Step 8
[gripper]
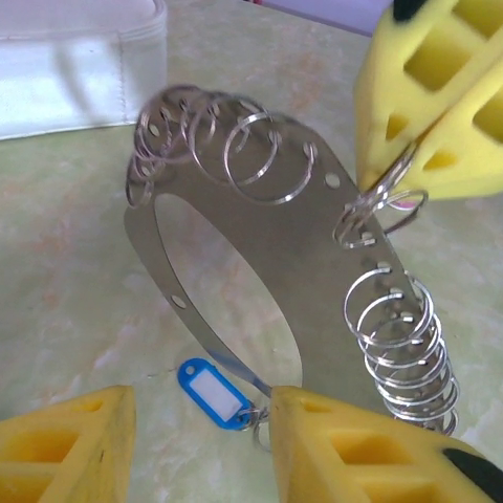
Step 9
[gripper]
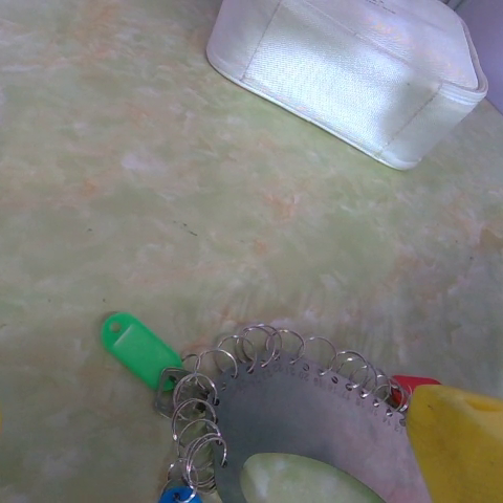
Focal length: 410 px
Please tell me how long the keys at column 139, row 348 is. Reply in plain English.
Around 4.0 cm long.

